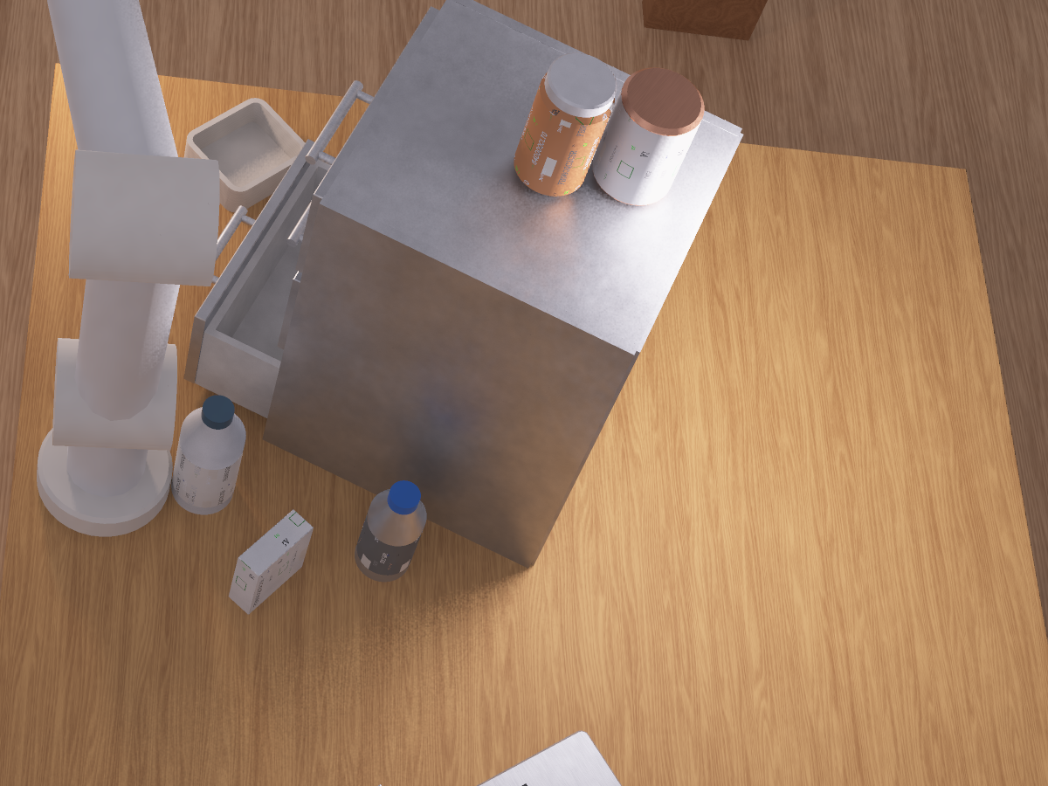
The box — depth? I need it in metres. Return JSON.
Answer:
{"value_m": 2.0}
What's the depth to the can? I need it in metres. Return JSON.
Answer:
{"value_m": 1.9}
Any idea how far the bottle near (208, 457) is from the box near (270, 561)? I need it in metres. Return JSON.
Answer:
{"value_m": 0.1}
